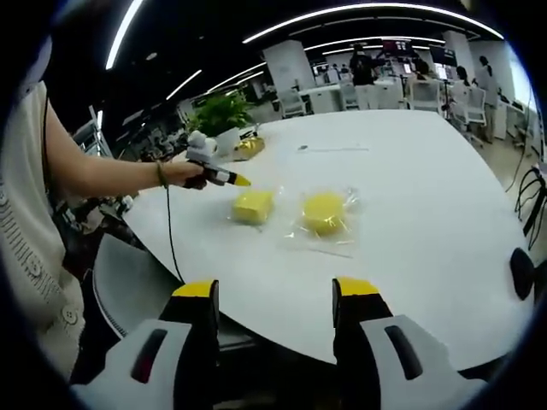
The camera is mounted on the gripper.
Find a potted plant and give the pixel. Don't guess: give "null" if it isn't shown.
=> <222, 111>
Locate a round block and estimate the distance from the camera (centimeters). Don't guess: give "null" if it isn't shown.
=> <324, 212>, 31.3 cm
